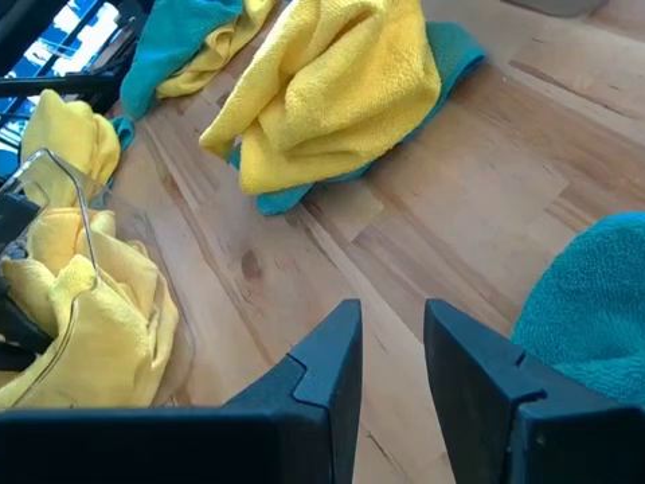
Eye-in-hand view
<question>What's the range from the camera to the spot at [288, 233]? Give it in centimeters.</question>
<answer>35.6 cm.</answer>
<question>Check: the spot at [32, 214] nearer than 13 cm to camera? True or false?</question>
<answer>False.</answer>
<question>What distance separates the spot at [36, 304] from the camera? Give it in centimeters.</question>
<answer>33.0 cm.</answer>
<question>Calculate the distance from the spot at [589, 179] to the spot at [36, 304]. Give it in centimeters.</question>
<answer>37.8 cm.</answer>
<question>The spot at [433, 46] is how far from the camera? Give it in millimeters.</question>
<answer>316 mm.</answer>
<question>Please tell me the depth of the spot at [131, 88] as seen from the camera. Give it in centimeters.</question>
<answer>57.5 cm.</answer>
